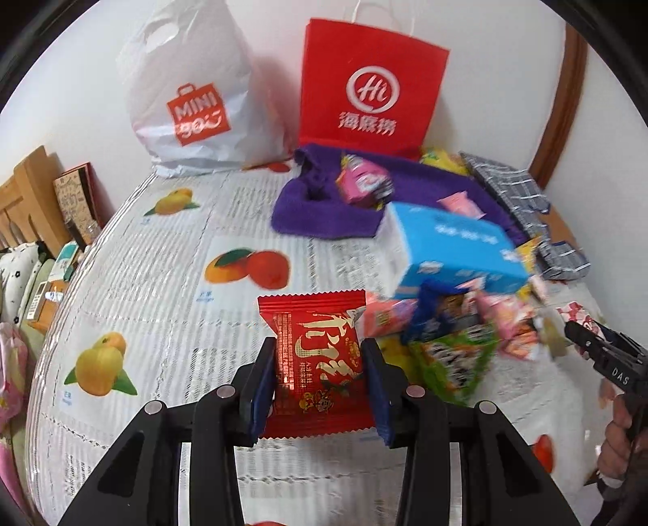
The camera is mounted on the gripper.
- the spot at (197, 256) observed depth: 234 millimeters
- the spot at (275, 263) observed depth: 239 millimeters
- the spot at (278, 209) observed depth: 263 millimeters
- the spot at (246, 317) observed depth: 196 millimeters
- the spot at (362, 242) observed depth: 271 millimeters
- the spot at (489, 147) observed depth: 466 millimeters
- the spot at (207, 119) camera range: 286 millimeters
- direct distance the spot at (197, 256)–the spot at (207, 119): 225 millimeters
